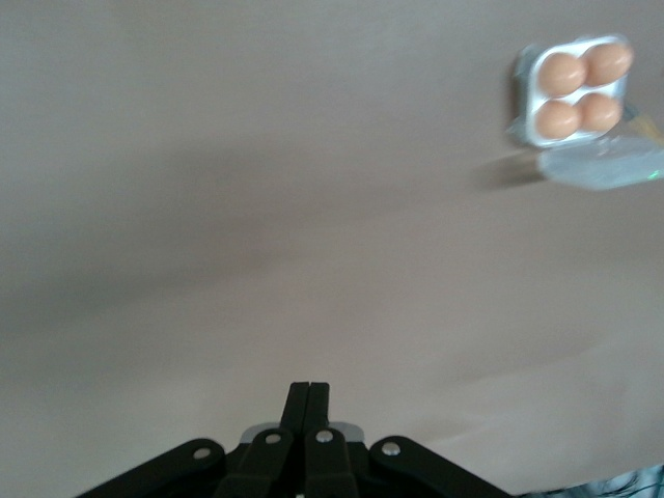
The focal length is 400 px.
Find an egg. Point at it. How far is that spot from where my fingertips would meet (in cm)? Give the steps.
Where the fingertips would meet: at (310, 405), depth ≈ 16.4 cm
Egg: at (563, 72), depth ≈ 39.4 cm
Forward = object depth - fingertip depth = 39.4 - 16.4 = 23.0 cm
Right of the fingertips ≈ 23.7 cm
Down from the fingertips ≈ -24.2 cm
Distance = sqrt(forward^2 + right^2 + down^2) = sqrt(23.0^2 + 23.7^2 + (-24.2)^2) = 40.9 cm
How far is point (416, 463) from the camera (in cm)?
10.2
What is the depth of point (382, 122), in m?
0.435
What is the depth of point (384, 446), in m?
0.111
